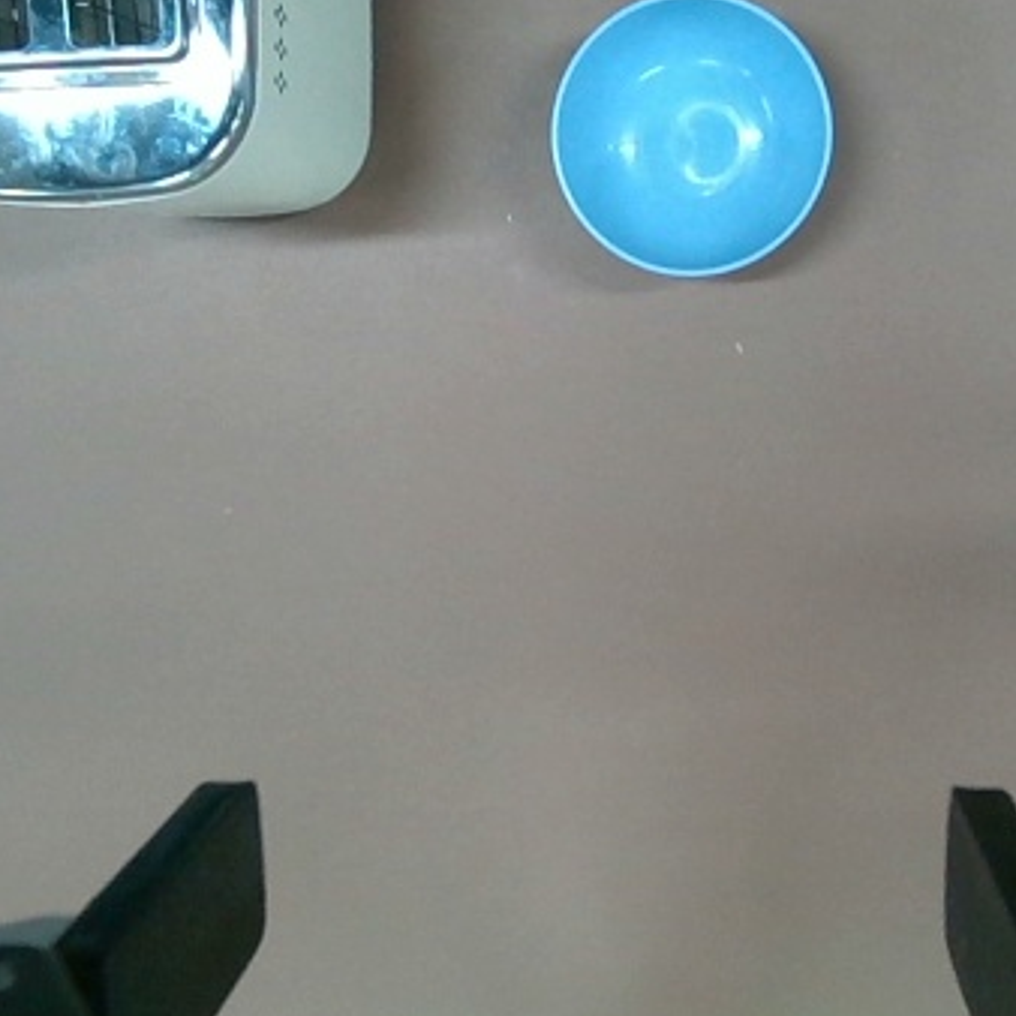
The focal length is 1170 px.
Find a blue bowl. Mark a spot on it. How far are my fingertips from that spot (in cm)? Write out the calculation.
Where the fingertips would meet: at (603, 859), depth ≈ 16.4 cm
Blue bowl: at (689, 106), depth ≈ 59.1 cm
Ahead = object depth − fingertip depth = 59.1 − 16.4 = 42.7 cm
Right of the fingertips ≈ 1.7 cm
Down from the fingertips ≈ -22.1 cm
Straight-line distance = √(ahead² + right² + down²) = √(42.7² + 1.7² + (-22.1)²) = 48.1 cm
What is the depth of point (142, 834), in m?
0.67
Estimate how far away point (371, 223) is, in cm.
62.2
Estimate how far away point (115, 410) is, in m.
0.64
